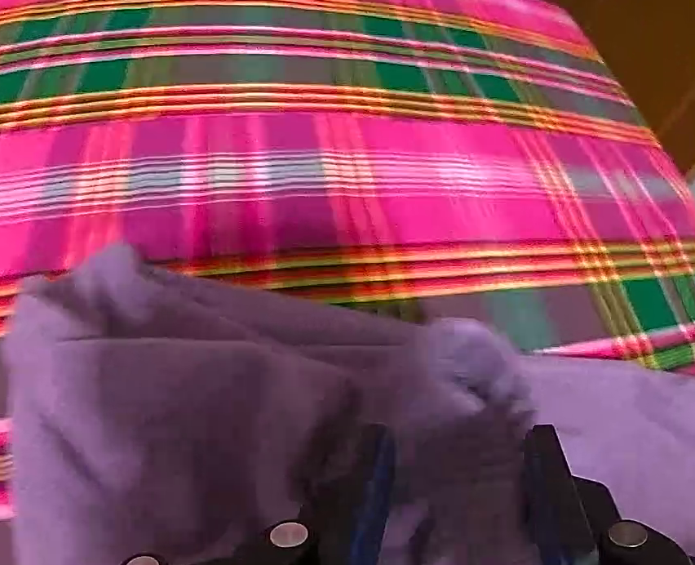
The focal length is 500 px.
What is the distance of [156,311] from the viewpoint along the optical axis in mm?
190

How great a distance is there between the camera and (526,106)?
35.9 centimetres

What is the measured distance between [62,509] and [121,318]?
0.077 metres

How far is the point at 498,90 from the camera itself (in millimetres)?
362

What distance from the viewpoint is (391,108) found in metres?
0.317

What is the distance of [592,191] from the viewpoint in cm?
31.8

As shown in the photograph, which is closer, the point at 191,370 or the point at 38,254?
the point at 191,370

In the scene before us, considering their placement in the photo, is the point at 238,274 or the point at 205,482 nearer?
the point at 205,482

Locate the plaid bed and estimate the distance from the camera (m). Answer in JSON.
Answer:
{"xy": [272, 139], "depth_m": 0.279}

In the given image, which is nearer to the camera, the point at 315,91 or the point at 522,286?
the point at 522,286

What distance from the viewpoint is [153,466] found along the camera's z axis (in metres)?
0.153

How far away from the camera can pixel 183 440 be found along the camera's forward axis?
0.159 m

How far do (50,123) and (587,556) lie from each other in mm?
322

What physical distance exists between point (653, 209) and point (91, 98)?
399 mm

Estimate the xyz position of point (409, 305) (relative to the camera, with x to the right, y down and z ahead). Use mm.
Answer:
(29, 11, 237)

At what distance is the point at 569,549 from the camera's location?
2.57 inches

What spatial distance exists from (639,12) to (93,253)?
1384 mm

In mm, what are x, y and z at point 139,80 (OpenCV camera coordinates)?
(-139, -127, 287)
